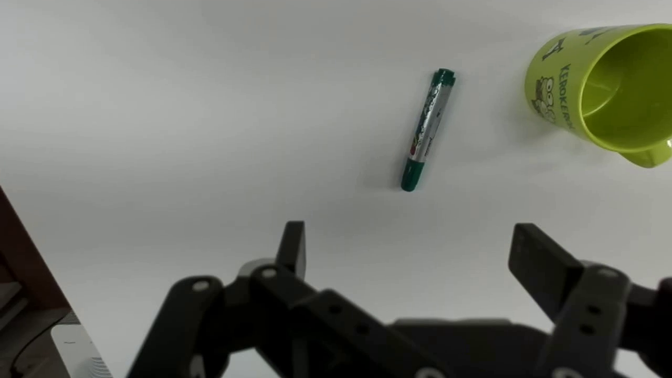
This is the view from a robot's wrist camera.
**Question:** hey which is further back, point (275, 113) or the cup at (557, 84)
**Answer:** Farther: point (275, 113)

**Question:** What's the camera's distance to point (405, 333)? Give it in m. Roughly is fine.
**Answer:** 0.09m from the camera.

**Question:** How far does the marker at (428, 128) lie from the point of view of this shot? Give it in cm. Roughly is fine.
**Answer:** Looks like 36cm.

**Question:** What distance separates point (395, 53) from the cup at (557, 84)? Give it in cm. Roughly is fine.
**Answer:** Approximately 14cm.

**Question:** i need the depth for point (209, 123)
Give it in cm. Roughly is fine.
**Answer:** I'd estimate 39cm.

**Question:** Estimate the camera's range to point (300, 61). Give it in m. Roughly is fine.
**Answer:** Depth: 0.36m.

